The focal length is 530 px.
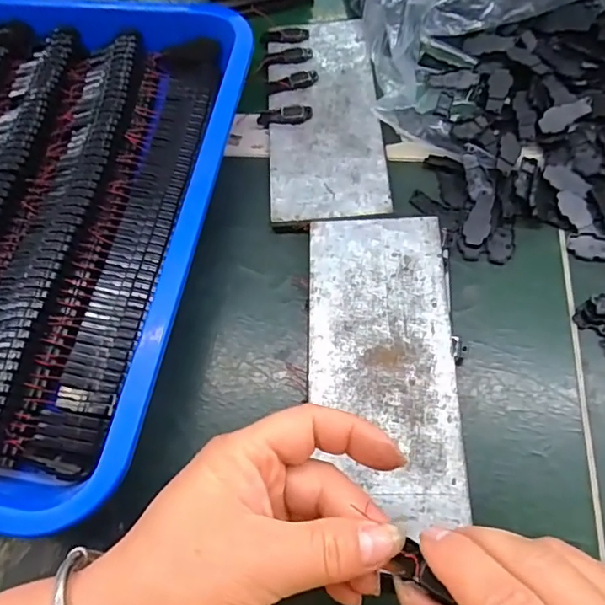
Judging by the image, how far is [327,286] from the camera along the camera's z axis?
317 mm

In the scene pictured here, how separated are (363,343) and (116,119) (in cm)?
22.9

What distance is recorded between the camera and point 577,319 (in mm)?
314

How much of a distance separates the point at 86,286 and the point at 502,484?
266 millimetres

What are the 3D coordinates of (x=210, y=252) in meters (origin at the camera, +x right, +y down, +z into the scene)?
(-0.060, -0.033, 0.348)

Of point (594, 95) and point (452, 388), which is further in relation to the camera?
point (594, 95)

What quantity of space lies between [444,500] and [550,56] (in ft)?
1.027

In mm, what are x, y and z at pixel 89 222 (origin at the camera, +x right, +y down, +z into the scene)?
(-135, -50, 338)

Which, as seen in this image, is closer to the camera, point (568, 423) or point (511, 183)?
point (568, 423)

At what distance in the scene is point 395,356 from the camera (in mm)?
294

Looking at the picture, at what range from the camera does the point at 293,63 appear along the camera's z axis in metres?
0.415

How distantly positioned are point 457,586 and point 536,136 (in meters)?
0.300

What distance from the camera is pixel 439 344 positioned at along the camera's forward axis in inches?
11.60

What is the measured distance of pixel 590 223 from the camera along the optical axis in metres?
0.335

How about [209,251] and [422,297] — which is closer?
[422,297]

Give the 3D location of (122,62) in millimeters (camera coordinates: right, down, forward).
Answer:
(-131, -175, 390)

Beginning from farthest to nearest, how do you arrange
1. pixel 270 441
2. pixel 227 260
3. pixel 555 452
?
pixel 227 260, pixel 555 452, pixel 270 441

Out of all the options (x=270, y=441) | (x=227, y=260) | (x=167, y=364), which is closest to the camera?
(x=270, y=441)

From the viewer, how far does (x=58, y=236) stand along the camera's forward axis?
32.4 cm

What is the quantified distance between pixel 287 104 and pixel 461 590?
333 millimetres

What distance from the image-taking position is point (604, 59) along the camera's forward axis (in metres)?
0.377

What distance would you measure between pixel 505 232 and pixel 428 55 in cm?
17.1

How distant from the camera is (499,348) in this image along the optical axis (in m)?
0.310
